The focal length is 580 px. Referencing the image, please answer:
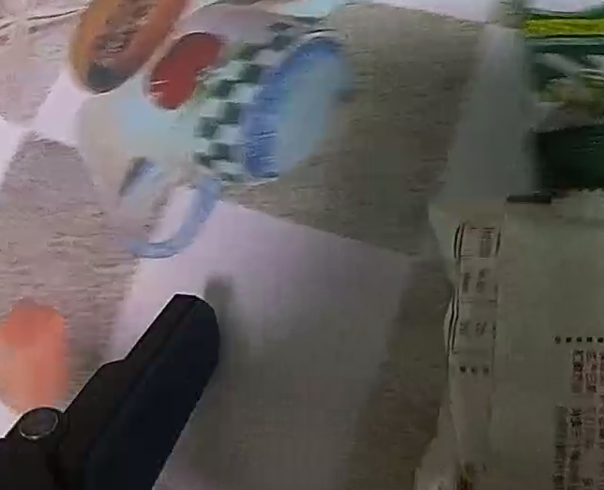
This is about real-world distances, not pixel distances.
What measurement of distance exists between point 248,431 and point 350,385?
0.079 ft

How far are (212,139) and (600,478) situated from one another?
114 millimetres

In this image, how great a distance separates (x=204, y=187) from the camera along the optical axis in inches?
5.44

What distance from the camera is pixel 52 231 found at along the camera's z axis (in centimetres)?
14.6

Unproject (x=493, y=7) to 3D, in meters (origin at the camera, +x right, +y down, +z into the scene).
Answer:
(0.048, -0.061, 0.133)

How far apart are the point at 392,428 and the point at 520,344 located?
0.032m

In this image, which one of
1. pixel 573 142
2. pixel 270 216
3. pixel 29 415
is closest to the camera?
pixel 29 415

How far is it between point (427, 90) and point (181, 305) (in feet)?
0.248

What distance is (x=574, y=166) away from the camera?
110 millimetres

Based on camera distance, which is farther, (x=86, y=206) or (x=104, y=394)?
(x=86, y=206)

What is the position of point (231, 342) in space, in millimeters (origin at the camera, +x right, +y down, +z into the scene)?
(-16, 21, 124)

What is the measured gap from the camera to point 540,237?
99mm

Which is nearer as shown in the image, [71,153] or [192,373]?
[192,373]

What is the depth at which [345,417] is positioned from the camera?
113mm

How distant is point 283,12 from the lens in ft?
0.494

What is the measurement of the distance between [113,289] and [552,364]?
9.9 cm

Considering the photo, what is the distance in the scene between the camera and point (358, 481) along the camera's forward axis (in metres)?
0.108

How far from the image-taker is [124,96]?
0.154 m

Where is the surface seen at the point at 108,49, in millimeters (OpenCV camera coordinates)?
(-62, -56, 163)

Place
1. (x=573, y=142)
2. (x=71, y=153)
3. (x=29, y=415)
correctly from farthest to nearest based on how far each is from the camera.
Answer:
(x=71, y=153)
(x=573, y=142)
(x=29, y=415)

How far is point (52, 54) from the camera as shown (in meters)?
0.168

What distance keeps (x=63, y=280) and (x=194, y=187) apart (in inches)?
1.70

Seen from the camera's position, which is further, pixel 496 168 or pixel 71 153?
pixel 71 153
